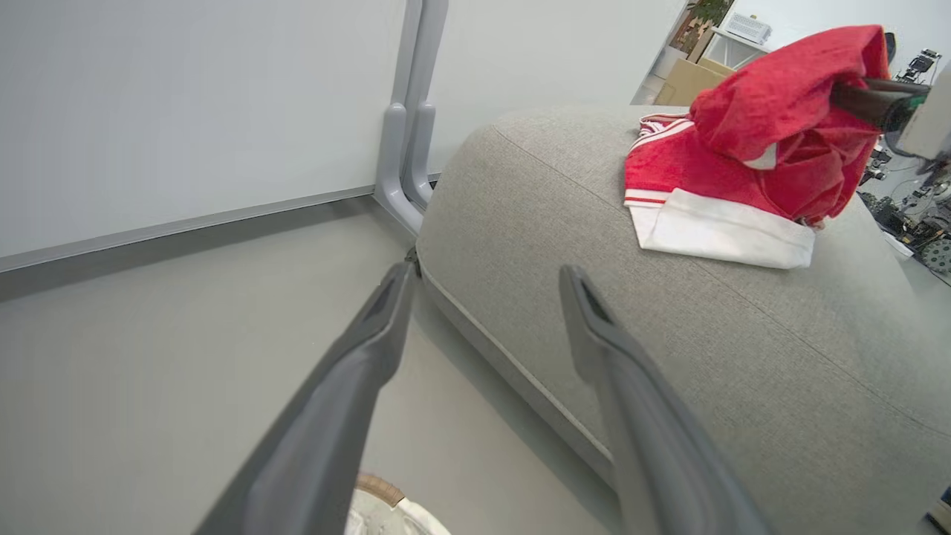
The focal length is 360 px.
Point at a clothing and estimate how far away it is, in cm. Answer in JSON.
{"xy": [744, 168], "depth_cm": 31.4}
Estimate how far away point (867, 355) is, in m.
0.265
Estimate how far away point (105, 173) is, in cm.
38.8
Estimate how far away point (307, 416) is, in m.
0.062
